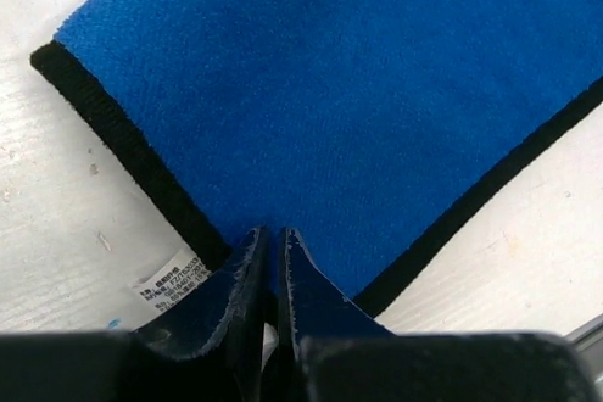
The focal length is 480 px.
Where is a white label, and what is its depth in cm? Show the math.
Position in the image: (180, 275)
Endpoints: (146, 300), (199, 260)
Span in the image = sqrt((199 - 146)^2 + (300 - 260)^2) = 66 px
Actual span ≈ 2.0 cm
Depth = focal length * actual span / span in the image = 480 * 2.0 / 66 = 14.5 cm
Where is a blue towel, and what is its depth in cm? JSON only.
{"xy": [349, 50], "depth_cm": 16.9}
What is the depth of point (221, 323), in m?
0.08
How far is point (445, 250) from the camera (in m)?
0.18
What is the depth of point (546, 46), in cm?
19.4
